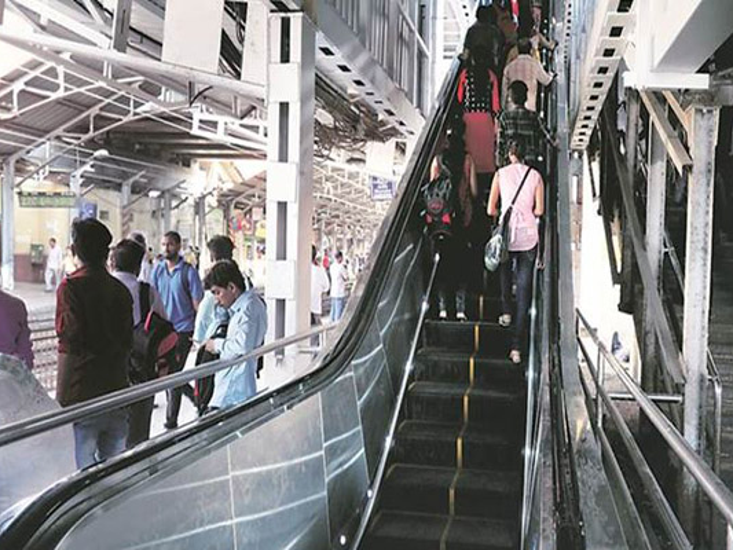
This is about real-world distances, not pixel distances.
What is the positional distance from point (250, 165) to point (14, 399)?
18.2m

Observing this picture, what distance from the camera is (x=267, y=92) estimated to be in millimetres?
5892

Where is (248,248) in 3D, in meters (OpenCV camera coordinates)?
(-4.37, -0.99, 27.99)

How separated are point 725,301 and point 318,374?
472cm

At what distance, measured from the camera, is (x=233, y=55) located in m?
8.63

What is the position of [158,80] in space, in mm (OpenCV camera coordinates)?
(-2634, -2469, 9628)

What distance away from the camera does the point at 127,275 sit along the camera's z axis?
180 inches

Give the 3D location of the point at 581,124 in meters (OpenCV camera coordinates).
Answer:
(2.91, -2.04, 10.21)

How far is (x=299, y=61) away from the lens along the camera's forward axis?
581 cm

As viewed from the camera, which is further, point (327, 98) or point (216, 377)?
point (327, 98)

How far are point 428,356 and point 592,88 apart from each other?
4.29 meters

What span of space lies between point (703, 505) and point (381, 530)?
2.28 metres

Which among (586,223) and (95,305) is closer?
(95,305)

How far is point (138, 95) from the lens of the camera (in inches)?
385

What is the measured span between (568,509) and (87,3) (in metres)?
6.13

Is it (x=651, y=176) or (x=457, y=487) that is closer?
(x=457, y=487)

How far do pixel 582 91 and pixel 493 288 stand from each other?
3.38 metres

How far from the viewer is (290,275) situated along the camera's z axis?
596 cm

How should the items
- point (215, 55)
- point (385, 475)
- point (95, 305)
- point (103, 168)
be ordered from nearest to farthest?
point (95, 305), point (385, 475), point (215, 55), point (103, 168)

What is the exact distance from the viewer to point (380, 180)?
16.4 m

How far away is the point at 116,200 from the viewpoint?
59.1ft

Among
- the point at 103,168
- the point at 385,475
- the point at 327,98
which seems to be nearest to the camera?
the point at 385,475

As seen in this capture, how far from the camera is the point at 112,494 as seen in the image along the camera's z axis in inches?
77.1
